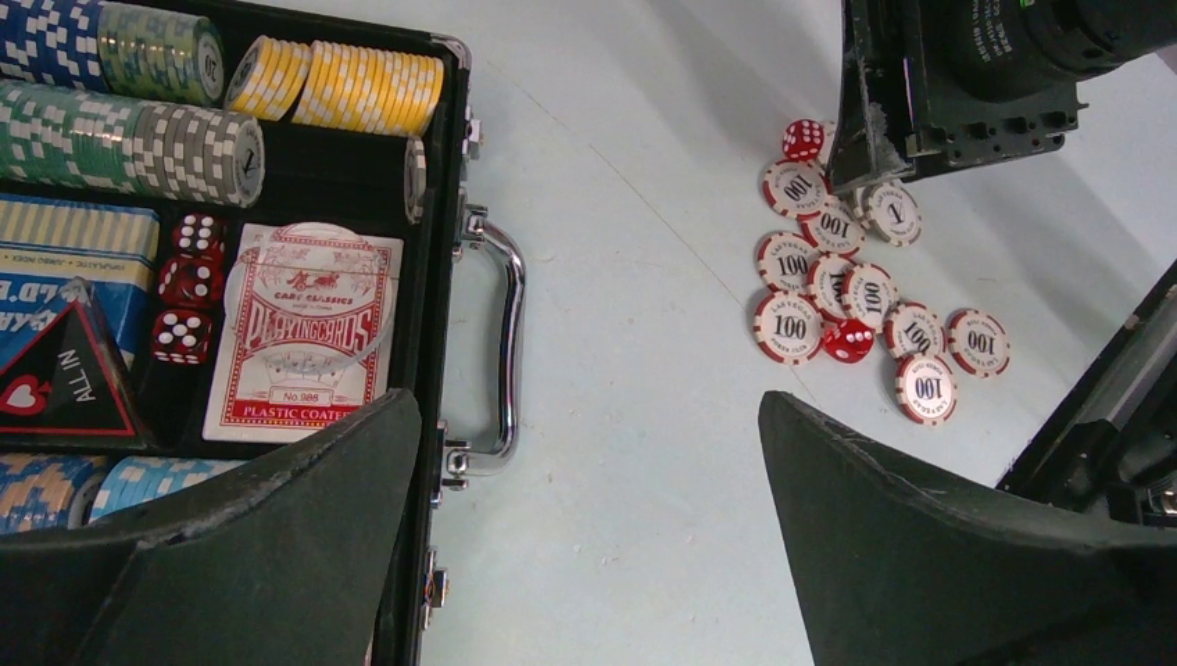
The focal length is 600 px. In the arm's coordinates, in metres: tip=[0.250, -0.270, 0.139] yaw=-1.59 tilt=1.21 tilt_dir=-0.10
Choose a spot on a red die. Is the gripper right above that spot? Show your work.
Red die: pixel (182, 332)
Spot straight below the gripper: (526, 461)
Gap right in the picture ≈ -0.138 m
Gap up in the picture ≈ 0.042 m
Picture right, in the arm's axes = (cos(yaw), sin(yaw)) = (cos(-1.59), sin(-1.59)) = (-0.019, -1.000)
Picture up, in the arm's axes = (-sin(yaw), cos(yaw)) = (1.000, -0.019)
Move = gap right · picture right + gap up · picture up = -0.138 · (-0.019, -1.000) + 0.042 · (1.000, -0.019) = (0.045, 0.137) m
Goal = tip + move = (0.250, -0.270) + (0.045, 0.137) = (0.295, -0.133) m
Distance to move = √(0.045² + 0.137²) = 0.144 m
Lined up (within 0.02 m)? 0.144 ≥ 0.02, so no
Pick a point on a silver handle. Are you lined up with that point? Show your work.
Silver handle: pixel (472, 461)
Spot straight below the gripper: (526, 461)
Gap right in the picture ≈ -0.024 m
Gap up in the picture ≈ -0.001 m
Picture right, in the arm's axes = (cos(yaw), sin(yaw)) = (cos(-1.59), sin(-1.59)) = (-0.019, -1.000)
Picture up, in the arm's axes = (-sin(yaw), cos(yaw)) = (1.000, -0.019)
Move = gap right · picture right + gap up · picture up = -0.024 · (-0.019, -1.000) + (-0.001) · (1.000, -0.019) = (-0.001, 0.024) m
Goal = tip + move = (0.250, -0.270) + (-0.001, 0.024) = (0.249, -0.246) m
Distance to move = √((-0.001)² + 0.024²) = 0.024 m
Lined up (within 0.02 m)? 0.024 ≥ 0.02, so no
